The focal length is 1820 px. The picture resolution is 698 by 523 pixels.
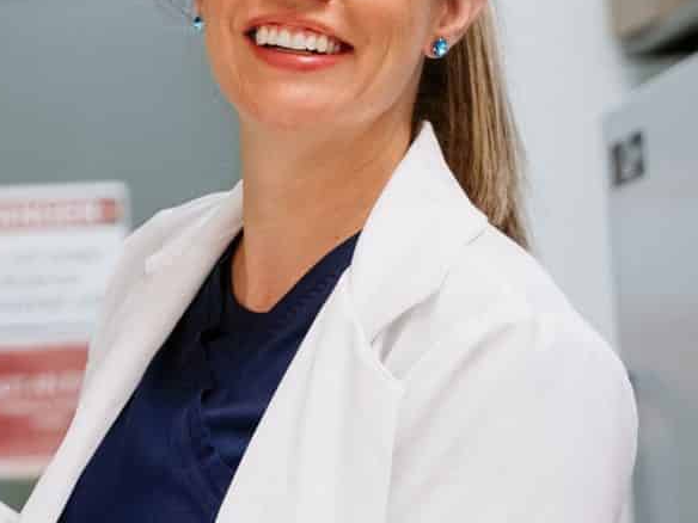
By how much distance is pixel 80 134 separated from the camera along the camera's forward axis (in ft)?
9.83

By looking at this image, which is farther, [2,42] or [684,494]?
[2,42]

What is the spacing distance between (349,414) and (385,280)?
0.27 feet

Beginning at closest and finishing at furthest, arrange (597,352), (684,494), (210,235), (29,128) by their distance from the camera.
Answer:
(597,352)
(210,235)
(684,494)
(29,128)

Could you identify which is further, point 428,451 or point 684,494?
point 684,494

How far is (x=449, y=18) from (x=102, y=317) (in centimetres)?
33

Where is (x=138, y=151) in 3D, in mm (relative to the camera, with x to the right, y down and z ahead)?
(-351, -184, 3012)

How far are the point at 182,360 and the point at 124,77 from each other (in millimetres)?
1916

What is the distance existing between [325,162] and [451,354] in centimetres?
22

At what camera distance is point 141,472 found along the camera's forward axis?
1.09 m

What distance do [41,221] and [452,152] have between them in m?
1.87

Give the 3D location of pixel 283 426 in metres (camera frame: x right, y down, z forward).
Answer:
(-0.04, 0.09, 0.99)

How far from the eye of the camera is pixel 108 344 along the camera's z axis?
1.22m

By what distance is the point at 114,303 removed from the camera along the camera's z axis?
4.11 feet

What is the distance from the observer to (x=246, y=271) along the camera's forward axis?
1.17 meters

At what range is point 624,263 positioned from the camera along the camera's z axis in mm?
2077

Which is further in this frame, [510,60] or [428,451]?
[510,60]

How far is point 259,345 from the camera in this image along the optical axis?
3.66 ft

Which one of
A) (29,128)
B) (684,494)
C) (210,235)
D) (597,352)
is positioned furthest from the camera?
(29,128)

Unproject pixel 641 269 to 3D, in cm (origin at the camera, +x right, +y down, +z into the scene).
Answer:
(31, 1, 201)

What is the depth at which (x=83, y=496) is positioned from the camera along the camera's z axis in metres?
1.11

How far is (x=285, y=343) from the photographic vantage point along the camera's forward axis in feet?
3.59

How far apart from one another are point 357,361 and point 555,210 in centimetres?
208
